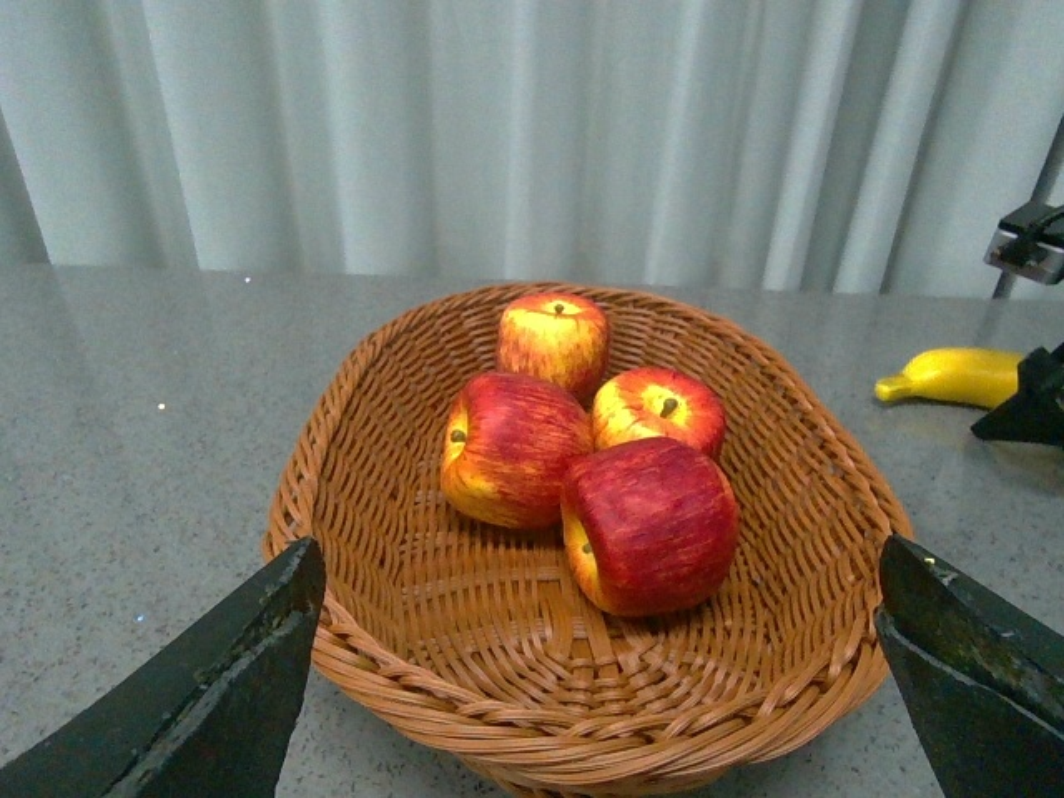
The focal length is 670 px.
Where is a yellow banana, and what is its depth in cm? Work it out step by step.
Location: (958, 374)
Endpoints: (947, 400), (950, 347)
Apparent size = sqrt((950 - 947)^2 + (400 - 347)^2) = 53 px
Physical size ≈ 3.8 cm
Depth = focal length * physical size / apparent size = 670 * 3.8 / 53 = 48.0 cm
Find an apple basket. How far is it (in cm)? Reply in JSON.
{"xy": [459, 630], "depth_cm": 26.2}
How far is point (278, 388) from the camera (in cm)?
45.6
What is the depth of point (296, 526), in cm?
23.3
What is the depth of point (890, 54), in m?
0.580
